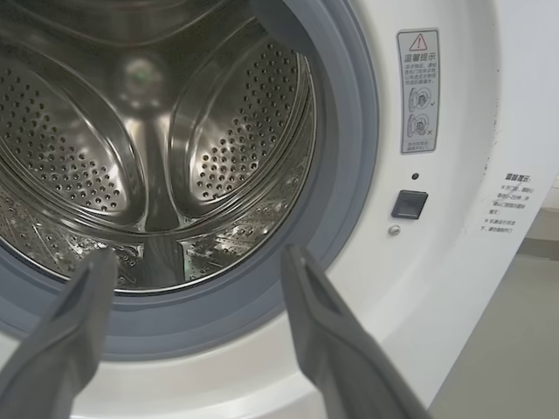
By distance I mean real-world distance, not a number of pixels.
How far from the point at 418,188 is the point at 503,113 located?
0.071 metres

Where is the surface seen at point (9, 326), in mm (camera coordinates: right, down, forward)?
(-201, 90, 293)

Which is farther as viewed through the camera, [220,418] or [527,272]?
[527,272]

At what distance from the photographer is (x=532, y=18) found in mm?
267

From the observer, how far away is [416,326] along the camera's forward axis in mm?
374

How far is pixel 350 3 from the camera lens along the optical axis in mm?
252

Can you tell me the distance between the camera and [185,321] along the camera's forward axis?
1.157ft

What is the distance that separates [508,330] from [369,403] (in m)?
1.159

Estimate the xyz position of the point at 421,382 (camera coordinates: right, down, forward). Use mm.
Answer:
(124, 155, 414)

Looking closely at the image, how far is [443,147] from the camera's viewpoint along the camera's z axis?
0.316 m

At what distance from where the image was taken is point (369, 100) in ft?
0.926

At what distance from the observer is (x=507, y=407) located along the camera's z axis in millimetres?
849

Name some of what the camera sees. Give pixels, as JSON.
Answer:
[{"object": "drum", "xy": [127, 111]}]

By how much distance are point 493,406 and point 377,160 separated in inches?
28.49

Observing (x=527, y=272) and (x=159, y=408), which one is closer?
(x=159, y=408)

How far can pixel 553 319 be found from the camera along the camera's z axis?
1163 millimetres

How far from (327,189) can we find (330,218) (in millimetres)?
21

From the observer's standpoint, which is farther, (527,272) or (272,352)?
(527,272)
